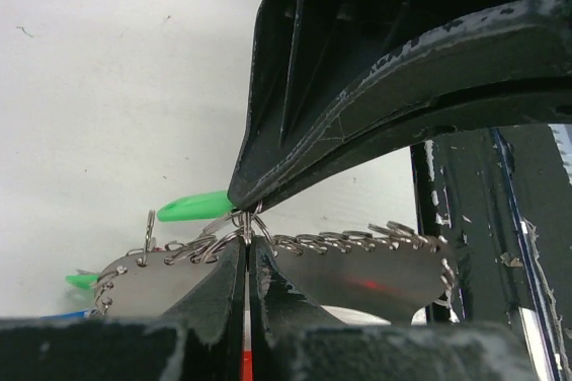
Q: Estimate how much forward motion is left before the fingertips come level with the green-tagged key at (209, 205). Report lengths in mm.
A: About 21 millimetres.
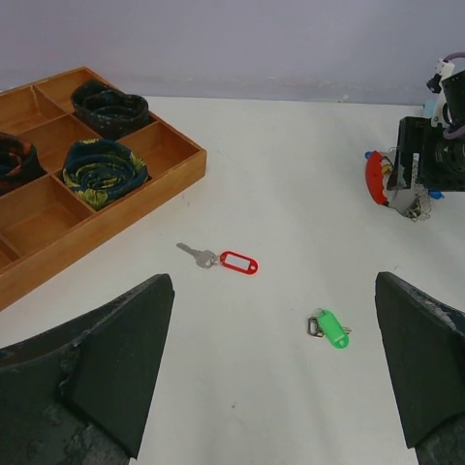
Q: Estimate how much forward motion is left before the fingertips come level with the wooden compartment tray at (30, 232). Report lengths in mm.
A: About 185 millimetres.
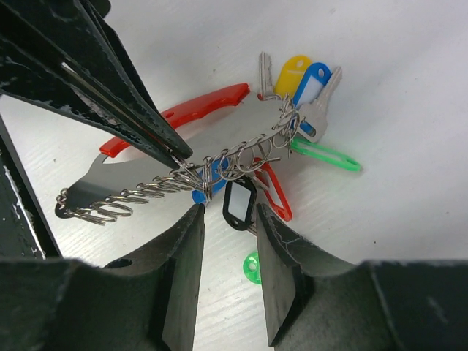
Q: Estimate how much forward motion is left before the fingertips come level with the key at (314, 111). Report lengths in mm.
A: About 68 millimetres.
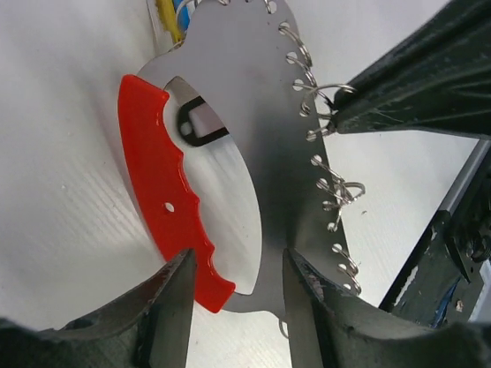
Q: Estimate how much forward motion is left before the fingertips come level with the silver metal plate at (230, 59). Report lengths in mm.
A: About 49 millimetres.
